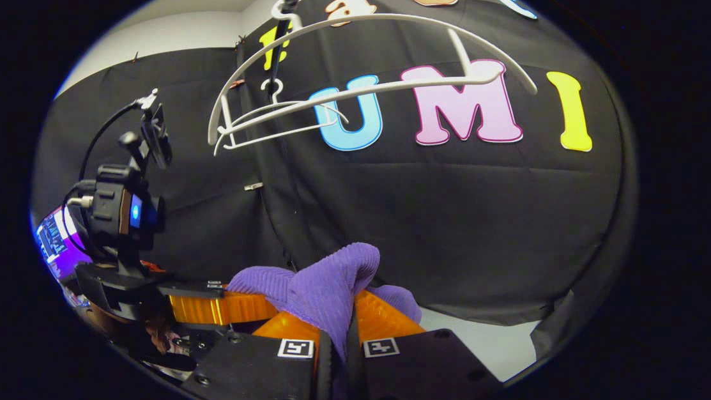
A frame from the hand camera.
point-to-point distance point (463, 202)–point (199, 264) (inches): 46
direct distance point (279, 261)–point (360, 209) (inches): 26
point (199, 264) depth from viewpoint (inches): 30
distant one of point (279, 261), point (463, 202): point (279, 261)
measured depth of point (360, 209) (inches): 32
